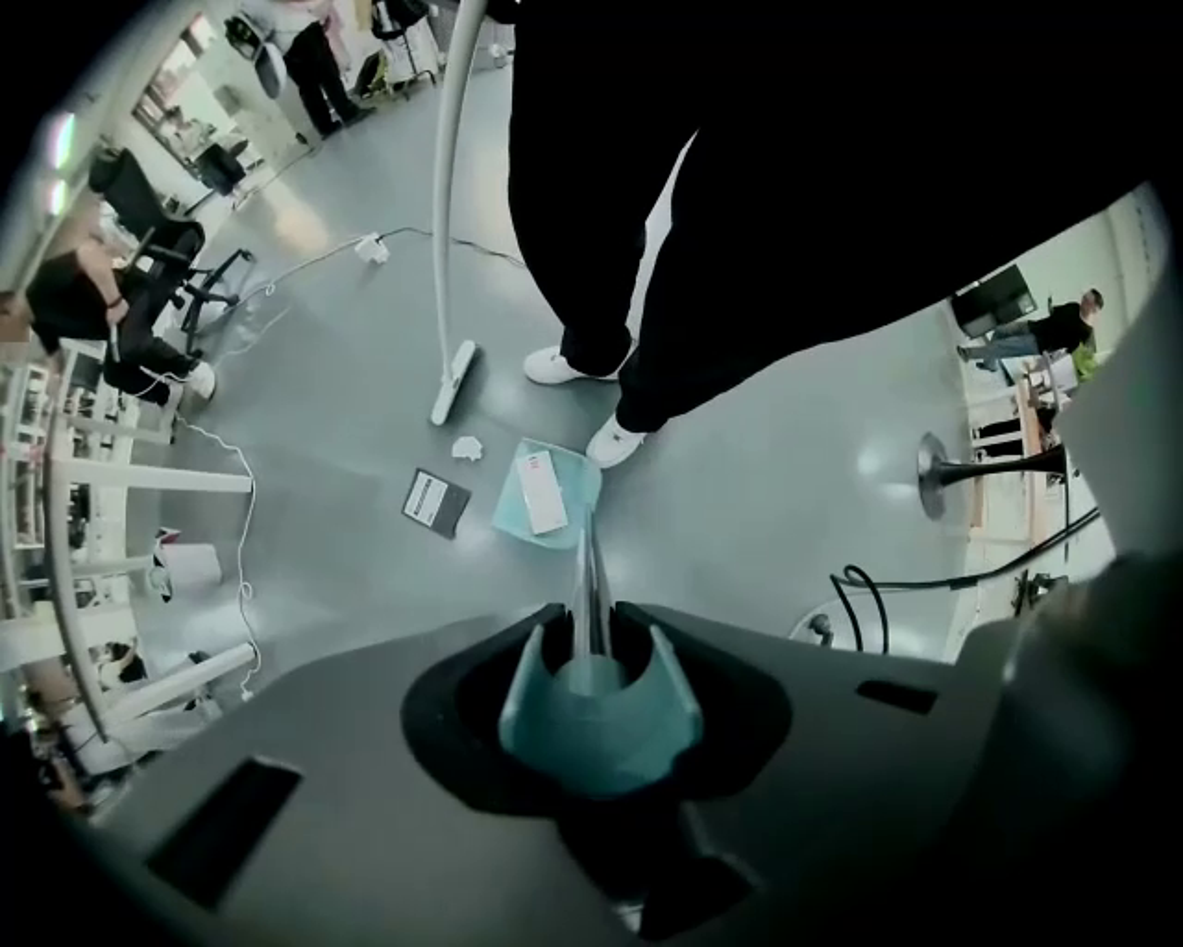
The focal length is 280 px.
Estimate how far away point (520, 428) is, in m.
0.75
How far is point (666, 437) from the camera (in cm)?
77.1
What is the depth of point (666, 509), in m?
0.75
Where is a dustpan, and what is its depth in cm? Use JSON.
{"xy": [507, 518], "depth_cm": 70.7}
